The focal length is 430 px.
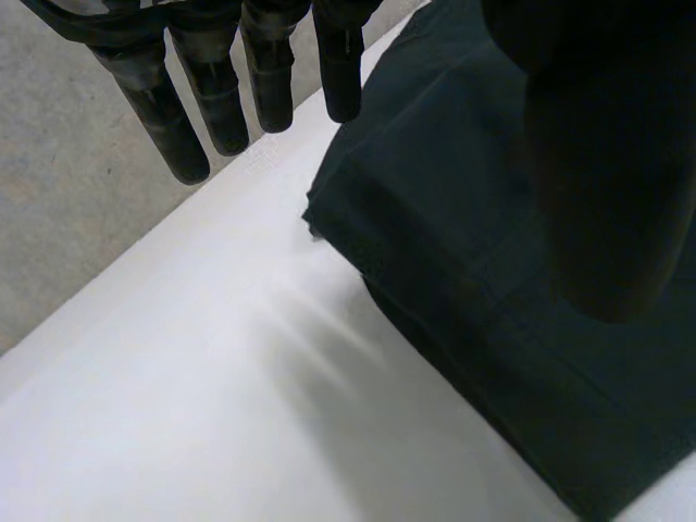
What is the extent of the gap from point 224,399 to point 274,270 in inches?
4.71

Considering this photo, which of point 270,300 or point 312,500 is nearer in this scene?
point 312,500

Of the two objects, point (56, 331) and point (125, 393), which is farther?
point (56, 331)

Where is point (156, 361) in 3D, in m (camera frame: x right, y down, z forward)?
(-0.162, 0.082, 0.357)

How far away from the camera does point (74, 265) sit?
0.616 metres

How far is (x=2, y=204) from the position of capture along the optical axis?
55.2cm

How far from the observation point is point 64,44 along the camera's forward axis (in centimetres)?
53.6

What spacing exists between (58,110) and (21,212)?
5.70 inches

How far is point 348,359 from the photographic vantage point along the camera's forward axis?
0.878ft

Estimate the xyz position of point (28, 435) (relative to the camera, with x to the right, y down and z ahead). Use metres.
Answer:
(-0.291, 0.156, 0.385)

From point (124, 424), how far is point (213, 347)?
0.274ft

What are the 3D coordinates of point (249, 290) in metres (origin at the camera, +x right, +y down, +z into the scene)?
(-0.085, 0.022, 0.365)

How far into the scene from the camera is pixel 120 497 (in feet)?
0.879

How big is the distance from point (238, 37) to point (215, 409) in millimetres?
566

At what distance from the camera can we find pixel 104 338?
445 millimetres

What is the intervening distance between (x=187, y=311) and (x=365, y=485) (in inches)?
9.78

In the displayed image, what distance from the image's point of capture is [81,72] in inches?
21.77

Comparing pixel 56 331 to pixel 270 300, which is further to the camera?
pixel 56 331

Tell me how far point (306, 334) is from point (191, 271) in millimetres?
213

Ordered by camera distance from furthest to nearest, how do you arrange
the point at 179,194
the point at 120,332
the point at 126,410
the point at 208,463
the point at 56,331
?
1. the point at 179,194
2. the point at 56,331
3. the point at 120,332
4. the point at 126,410
5. the point at 208,463

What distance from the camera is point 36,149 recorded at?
0.553 m

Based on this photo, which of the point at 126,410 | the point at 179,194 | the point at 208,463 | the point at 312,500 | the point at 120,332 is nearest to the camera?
the point at 312,500

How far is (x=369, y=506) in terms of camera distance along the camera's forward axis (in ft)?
0.681
